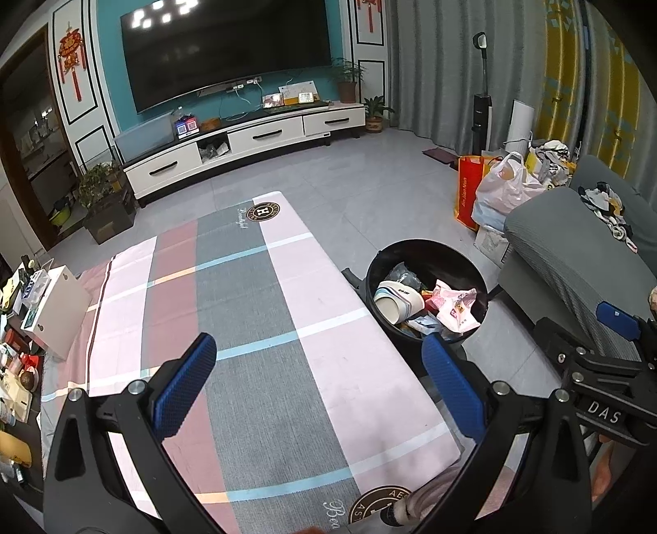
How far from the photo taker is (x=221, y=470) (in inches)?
8.60

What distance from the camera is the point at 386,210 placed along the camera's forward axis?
130.2 cm

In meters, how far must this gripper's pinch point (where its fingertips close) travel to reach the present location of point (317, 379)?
0.215

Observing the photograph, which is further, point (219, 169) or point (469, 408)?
point (219, 169)

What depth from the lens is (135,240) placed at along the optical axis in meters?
1.340

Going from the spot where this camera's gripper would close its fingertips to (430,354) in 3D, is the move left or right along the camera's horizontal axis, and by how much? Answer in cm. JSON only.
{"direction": "right", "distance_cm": 5.0}

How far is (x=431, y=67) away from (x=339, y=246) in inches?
78.59

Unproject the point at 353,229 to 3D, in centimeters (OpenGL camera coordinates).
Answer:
(17.1, 16.7, -120.3)

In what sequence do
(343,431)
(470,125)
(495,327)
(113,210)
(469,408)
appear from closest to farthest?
(469,408) < (343,431) < (495,327) < (113,210) < (470,125)

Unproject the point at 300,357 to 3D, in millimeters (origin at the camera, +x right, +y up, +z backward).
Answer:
(-24, -129, -335)

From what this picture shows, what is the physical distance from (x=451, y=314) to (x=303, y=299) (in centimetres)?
23.5

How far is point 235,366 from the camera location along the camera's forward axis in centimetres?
32.8

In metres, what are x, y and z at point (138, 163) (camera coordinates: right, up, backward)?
(-1.306, 0.733, -1.395)

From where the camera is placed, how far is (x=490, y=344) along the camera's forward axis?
27.88 inches

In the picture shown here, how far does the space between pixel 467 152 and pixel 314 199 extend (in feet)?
4.988

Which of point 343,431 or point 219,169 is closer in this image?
point 343,431

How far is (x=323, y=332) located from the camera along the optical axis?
35.9 centimetres

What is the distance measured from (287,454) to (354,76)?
101.82 inches

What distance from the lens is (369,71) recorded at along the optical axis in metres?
1.939

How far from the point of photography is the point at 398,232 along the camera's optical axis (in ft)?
3.818

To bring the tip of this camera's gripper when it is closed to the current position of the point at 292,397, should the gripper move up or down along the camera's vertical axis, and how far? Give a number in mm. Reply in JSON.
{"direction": "down", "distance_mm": 138}

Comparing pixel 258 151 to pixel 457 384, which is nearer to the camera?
pixel 457 384

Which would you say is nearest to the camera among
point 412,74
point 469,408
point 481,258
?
point 469,408

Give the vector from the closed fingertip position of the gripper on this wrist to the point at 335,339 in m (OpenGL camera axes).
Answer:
(0.025, -0.074, -0.219)

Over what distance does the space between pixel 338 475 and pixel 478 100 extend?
1.958 metres

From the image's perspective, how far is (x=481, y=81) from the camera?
4.077 feet

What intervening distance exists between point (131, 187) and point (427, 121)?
2701mm
